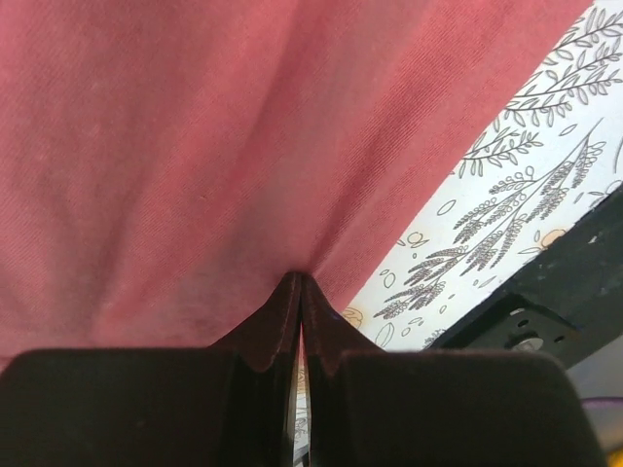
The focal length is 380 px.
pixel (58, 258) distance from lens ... 12.0 cm
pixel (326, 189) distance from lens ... 12.2 cm
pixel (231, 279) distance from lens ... 14.0 cm
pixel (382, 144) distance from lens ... 11.4 cm
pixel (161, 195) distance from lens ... 11.5 cm
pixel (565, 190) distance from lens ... 14.7 cm
